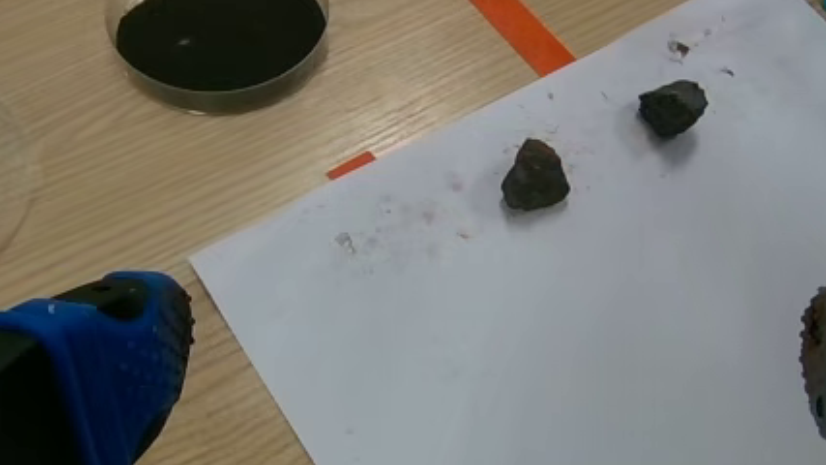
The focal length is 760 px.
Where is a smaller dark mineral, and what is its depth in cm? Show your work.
Position in the image: (534, 183)
Edge pixels: (523, 210), (554, 152)
Size in the image = √((554 − 523)² + (210 − 152)²) = 66 px
Actual size ≈ 2.4 cm
Distance = focal length × actual size / size in the image = 760 × 2.4 / 66 = 27.6 cm
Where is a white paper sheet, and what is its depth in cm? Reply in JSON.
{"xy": [548, 409], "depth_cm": 25.1}
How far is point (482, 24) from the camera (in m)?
0.327
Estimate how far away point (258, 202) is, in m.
0.278
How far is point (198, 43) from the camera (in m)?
0.305
